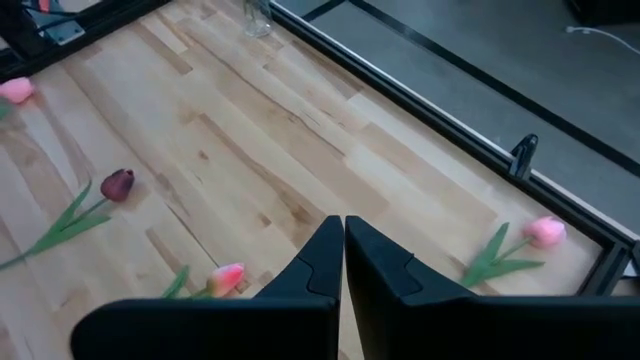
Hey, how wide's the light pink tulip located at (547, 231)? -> Roughly 3.8 centimetres
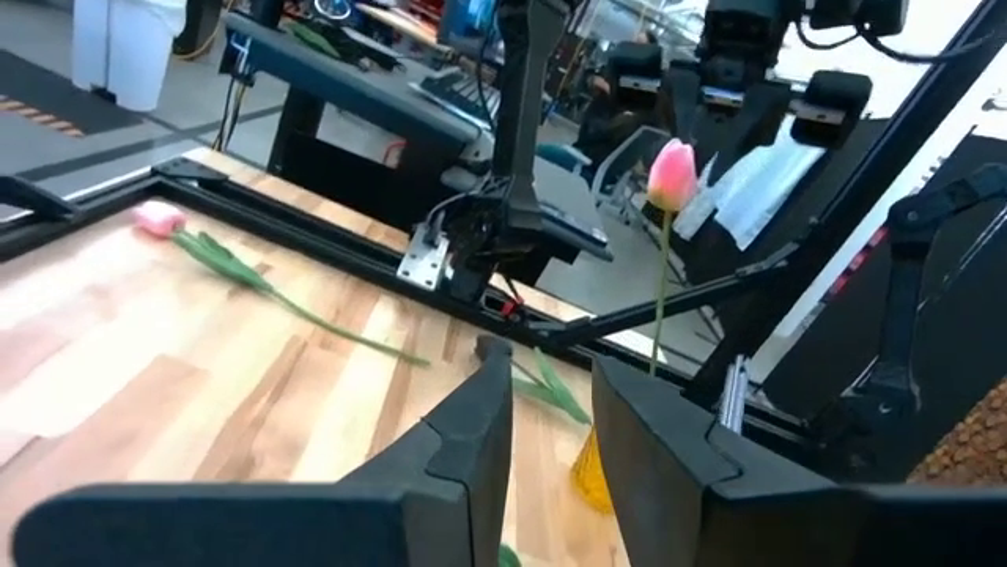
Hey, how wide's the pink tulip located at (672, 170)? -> Roughly 3.4 centimetres
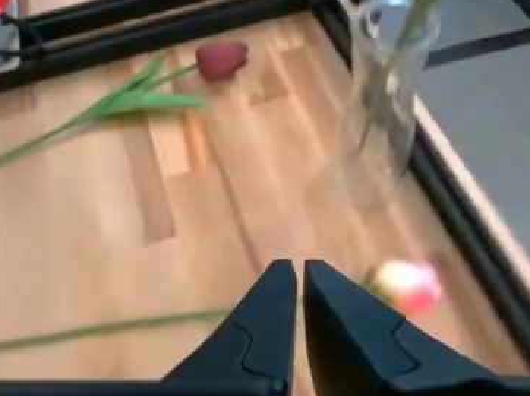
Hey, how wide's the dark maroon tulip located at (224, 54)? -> Roughly 3.3 centimetres
